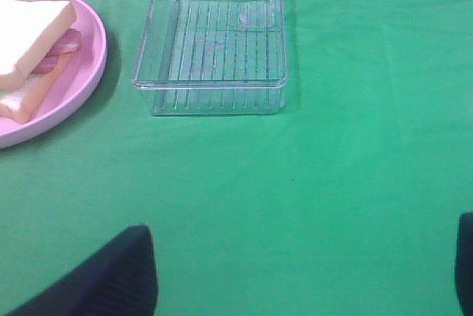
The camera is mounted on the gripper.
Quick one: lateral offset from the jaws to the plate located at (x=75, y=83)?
8.0 in to the left
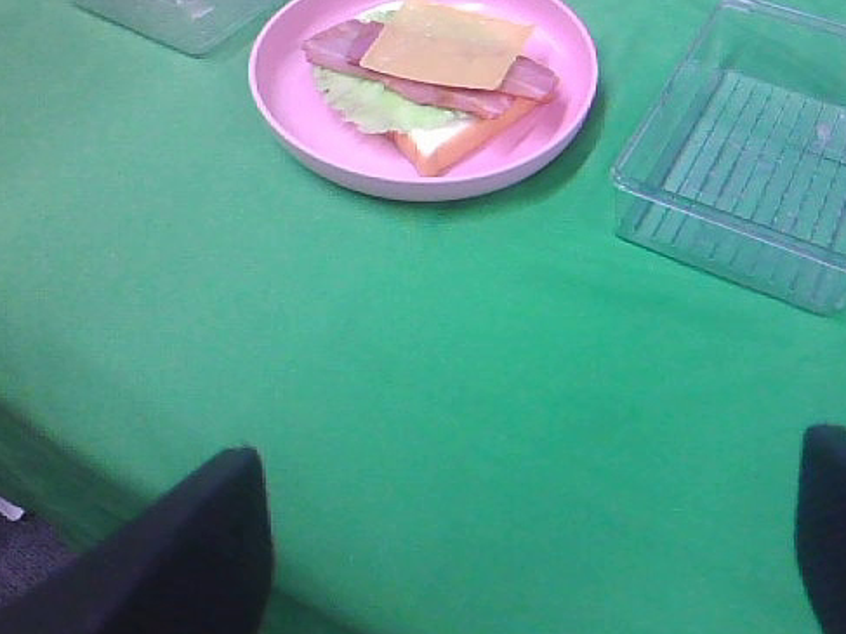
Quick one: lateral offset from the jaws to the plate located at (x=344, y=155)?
3.7 in to the left
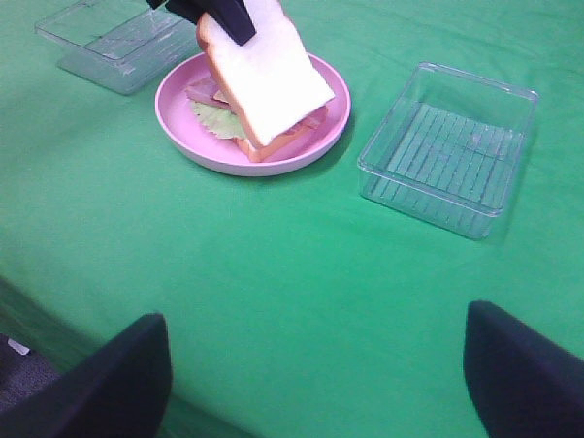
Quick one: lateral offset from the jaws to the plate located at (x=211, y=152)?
3.6 in to the left
